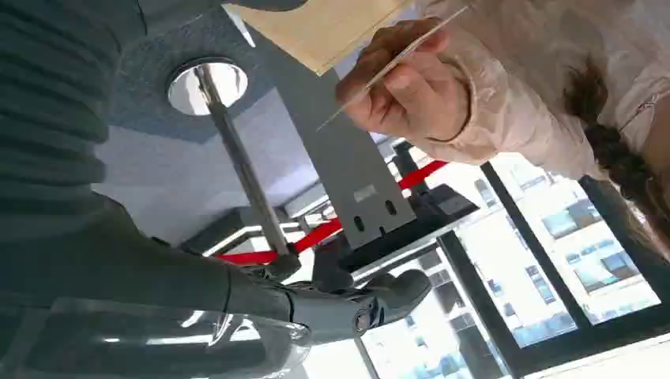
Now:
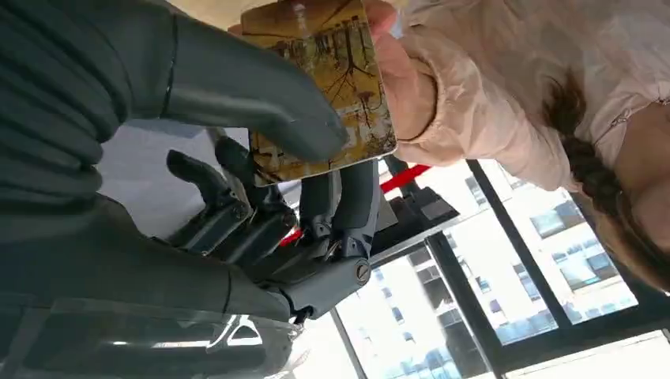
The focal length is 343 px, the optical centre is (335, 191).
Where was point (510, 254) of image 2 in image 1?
[523, 255]
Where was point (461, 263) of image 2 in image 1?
[474, 265]
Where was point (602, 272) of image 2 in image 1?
[619, 272]
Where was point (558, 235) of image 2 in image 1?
[571, 236]
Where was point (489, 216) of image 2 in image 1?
[501, 217]
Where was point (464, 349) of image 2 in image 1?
[478, 354]
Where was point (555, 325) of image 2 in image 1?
[573, 327]
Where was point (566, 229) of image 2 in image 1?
[580, 229]
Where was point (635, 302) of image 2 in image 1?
[657, 301]
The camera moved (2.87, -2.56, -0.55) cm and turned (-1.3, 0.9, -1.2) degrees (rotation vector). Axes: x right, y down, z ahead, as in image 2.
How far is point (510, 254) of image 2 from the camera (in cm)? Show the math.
In image 1: (523, 255)
Lens distortion: small
Without the rotation = (523, 255) rotated by (1.3, -0.9, 1.2) degrees = (514, 250)
Disparity in x = 514 - 510 = 4 px, too small to triangulate
Depth ≈ 265.5 cm
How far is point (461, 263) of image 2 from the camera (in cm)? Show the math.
In image 1: (474, 265)
Lens distortion: small
Without the rotation = (474, 265) rotated by (1.3, -0.9, 1.2) degrees = (466, 259)
Disparity in x = 466 - 461 = 5 px, too small to triangulate
Depth ≈ 283.6 cm
